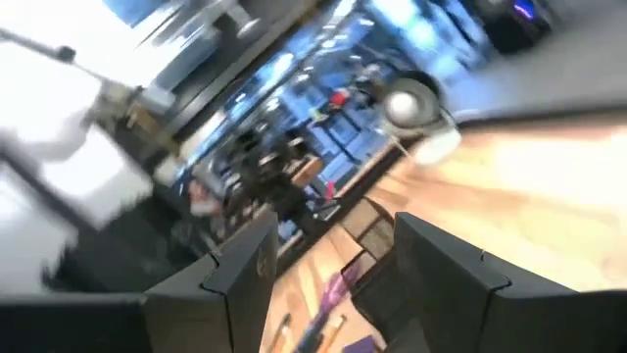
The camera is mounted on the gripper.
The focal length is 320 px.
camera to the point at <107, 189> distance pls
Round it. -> Approx. 2.36 m.
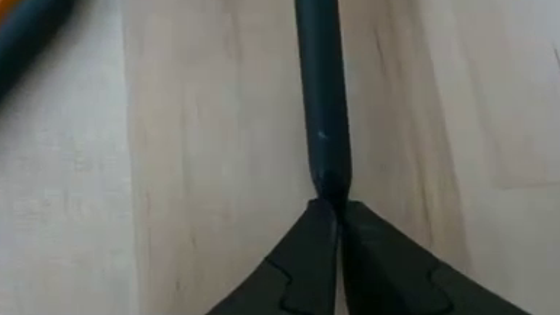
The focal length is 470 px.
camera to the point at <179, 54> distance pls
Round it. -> Approx. 0.11 m.
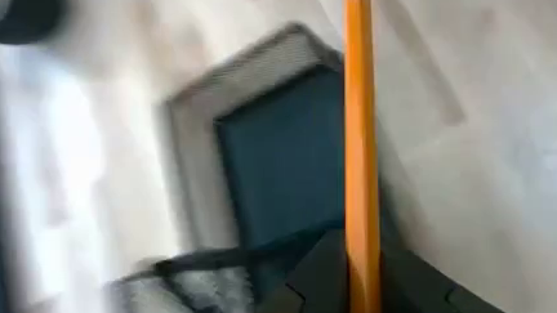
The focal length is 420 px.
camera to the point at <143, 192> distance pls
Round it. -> Approx. 0.33 m.
